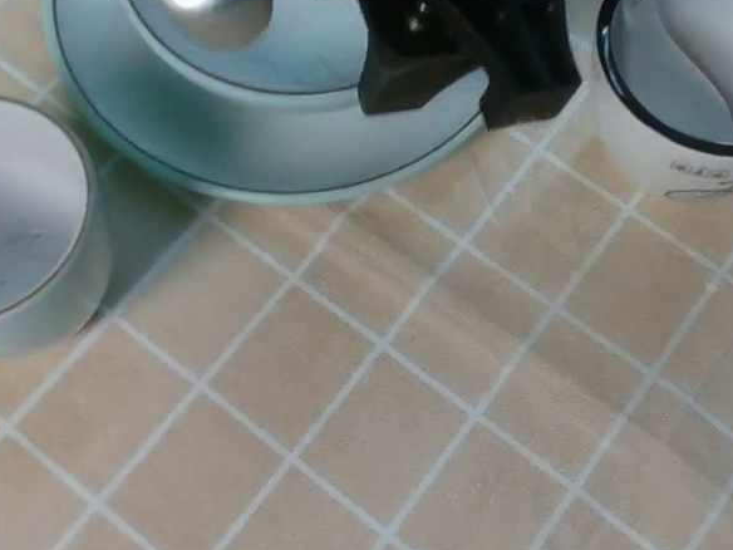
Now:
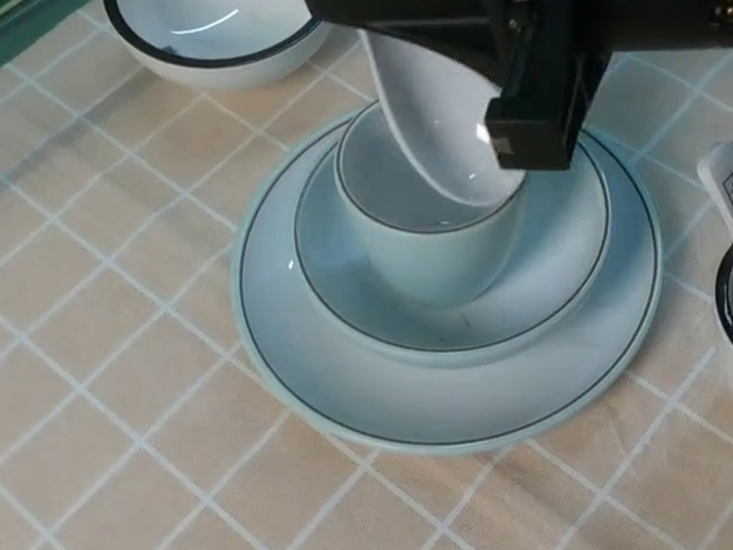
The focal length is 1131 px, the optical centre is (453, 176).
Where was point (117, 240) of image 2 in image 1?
out of view
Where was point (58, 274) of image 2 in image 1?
out of view
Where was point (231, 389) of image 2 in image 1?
hidden
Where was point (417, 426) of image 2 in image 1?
[264, 173]
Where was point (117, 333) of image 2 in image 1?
out of view
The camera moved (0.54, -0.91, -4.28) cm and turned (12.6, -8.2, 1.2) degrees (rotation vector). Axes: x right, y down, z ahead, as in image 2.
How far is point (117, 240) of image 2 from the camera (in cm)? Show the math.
In image 1: out of view, so can't triangulate
Depth ≈ 51.7 cm
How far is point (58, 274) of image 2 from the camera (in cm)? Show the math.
In image 1: out of view, so can't triangulate
Depth ≈ 50.8 cm
